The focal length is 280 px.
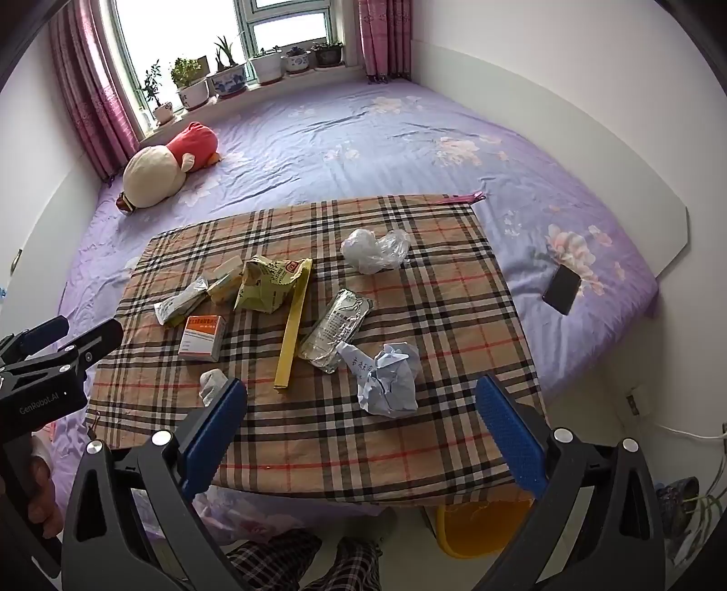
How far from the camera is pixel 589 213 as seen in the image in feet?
2.238

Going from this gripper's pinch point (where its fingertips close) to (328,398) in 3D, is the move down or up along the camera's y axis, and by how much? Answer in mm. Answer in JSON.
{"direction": "down", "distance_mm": 54}

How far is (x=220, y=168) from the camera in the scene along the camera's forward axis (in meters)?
0.996

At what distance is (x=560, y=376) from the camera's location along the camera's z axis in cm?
45.8

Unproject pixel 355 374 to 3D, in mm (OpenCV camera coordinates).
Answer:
(-7, 66, 239)

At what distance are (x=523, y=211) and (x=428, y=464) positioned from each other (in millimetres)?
798

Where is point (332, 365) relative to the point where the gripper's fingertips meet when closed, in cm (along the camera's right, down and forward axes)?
(-2.9, 2.6, 12.7)

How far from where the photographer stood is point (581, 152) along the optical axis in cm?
68.8

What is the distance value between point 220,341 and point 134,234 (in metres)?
0.978

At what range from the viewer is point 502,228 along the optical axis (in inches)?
27.32

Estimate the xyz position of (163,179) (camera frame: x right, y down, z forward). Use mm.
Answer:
(-814, -489, 849)

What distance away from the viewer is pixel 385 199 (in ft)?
1.324

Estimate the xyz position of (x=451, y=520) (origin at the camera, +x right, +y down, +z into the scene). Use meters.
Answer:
(0.244, 0.611, 0.564)

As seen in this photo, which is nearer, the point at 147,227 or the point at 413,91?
the point at 147,227

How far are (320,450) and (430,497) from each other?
104mm

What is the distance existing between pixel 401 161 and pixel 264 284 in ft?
2.685

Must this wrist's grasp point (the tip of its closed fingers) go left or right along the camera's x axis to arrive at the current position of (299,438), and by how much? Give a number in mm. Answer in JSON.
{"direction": "left", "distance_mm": 58}

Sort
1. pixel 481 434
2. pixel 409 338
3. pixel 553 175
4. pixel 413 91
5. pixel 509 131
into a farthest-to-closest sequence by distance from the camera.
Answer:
pixel 413 91 → pixel 509 131 → pixel 553 175 → pixel 409 338 → pixel 481 434

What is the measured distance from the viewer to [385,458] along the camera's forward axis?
0.209m

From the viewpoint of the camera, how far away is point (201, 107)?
1.182m

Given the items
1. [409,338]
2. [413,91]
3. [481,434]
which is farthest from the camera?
[413,91]

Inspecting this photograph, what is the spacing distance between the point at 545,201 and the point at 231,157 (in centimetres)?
126.0

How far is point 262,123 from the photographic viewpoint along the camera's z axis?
1.201 m

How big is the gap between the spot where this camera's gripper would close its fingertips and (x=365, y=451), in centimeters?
12.6

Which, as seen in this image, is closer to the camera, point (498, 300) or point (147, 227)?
point (498, 300)

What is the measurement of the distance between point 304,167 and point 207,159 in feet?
1.675

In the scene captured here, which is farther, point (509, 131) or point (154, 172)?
point (509, 131)
